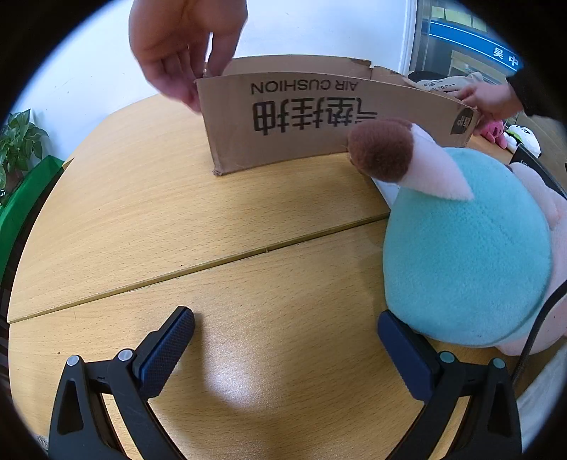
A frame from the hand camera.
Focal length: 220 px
Compute the norm of the vector from the desk located at column 230, row 382 to the spot at column 280, row 349. The distance is about 0.032 metres.
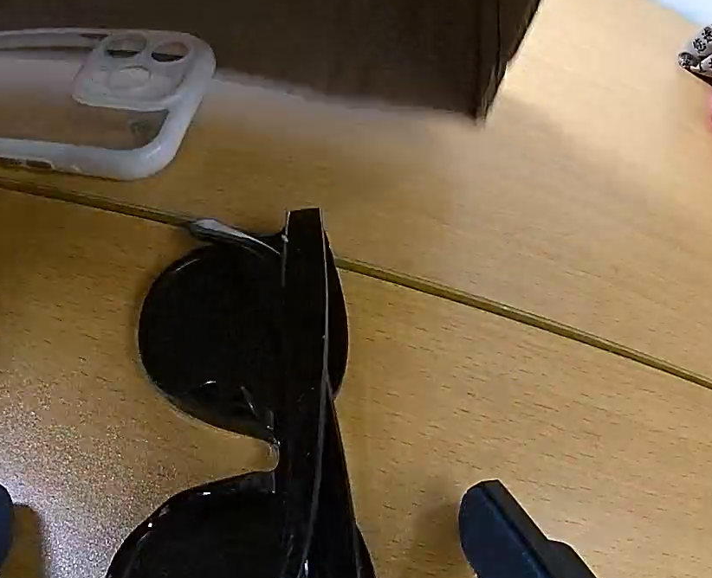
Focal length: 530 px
Compute the norm of the vector from the wooden table located at column 547, row 425 to the spot at column 65, row 388. The distance is about 0.124 metres.
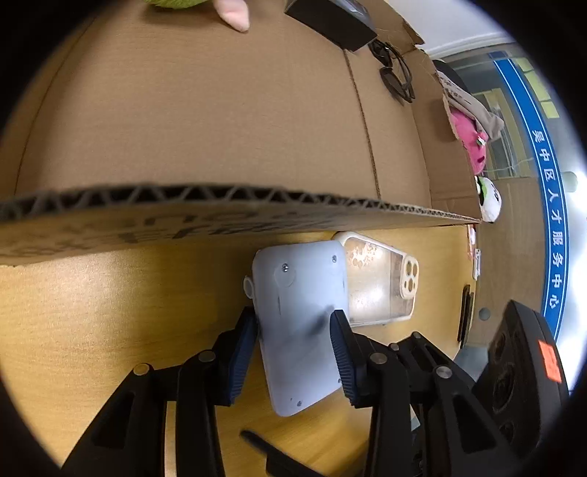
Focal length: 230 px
Compute the norm of the vector from the pink plush located at column 473, row 146 to the spot at column 315, row 300. The distance is about 0.591 metres.
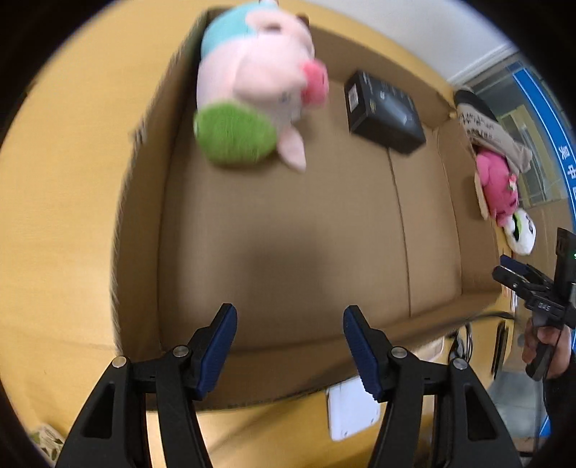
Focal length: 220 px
Compute the norm of the vector from the spot at column 289, row 212 to the black carton located at column 383, row 108. The distance is about 0.176 metres.
